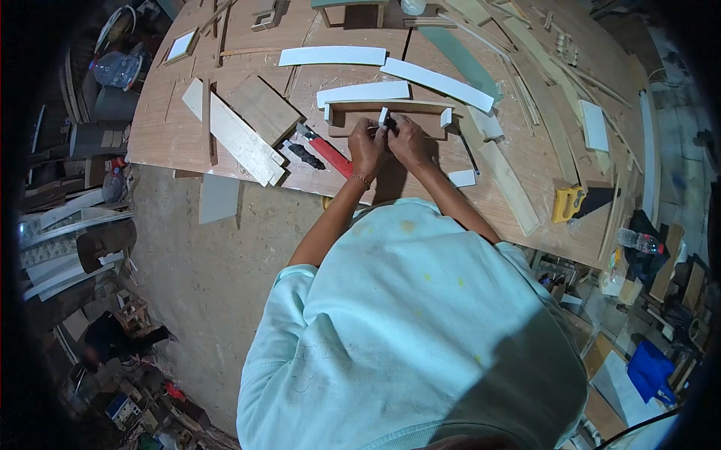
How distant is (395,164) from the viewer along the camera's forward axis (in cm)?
48.7

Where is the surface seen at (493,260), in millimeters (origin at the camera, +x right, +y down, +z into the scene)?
(140, 33, 243)

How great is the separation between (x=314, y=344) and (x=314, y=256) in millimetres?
179

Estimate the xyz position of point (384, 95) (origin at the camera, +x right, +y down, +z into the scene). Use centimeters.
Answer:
(2.4, -29.6, 43.3)

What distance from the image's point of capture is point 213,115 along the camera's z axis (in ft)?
1.48

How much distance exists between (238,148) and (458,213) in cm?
51.6

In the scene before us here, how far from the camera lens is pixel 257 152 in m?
0.47

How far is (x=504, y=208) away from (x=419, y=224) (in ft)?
1.02

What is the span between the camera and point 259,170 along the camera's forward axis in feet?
1.58

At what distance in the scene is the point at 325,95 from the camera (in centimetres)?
44.3

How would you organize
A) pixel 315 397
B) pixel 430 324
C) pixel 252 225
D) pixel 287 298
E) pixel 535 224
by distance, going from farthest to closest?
pixel 252 225
pixel 535 224
pixel 287 298
pixel 430 324
pixel 315 397

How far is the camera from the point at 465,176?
19.05 inches

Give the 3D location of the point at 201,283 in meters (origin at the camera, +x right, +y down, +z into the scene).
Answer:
(-1.373, 0.404, 1.441)

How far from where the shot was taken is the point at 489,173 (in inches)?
19.01

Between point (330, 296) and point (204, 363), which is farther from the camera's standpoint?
point (204, 363)

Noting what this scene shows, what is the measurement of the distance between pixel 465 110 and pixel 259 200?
49.63 inches

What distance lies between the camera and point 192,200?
129.9 centimetres

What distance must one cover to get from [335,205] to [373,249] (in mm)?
128

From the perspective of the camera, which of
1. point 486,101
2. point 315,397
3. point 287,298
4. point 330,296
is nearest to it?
point 315,397

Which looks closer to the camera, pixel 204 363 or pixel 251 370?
pixel 251 370

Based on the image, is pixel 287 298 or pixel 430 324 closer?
pixel 430 324

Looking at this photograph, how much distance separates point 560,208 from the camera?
0.48 meters

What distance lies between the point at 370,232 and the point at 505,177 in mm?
360
